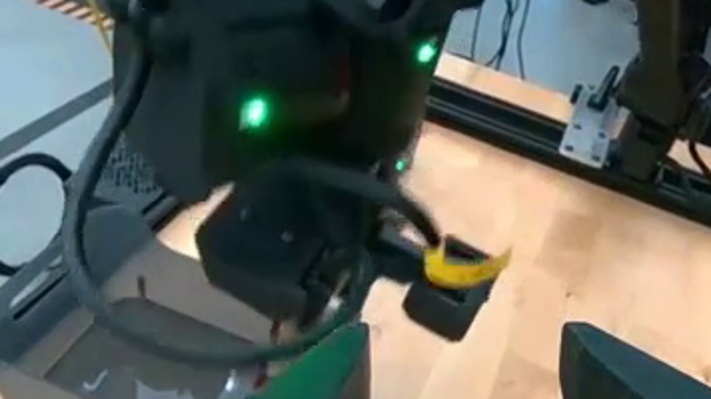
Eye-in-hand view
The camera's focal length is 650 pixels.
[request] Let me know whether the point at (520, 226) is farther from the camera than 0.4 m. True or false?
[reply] True
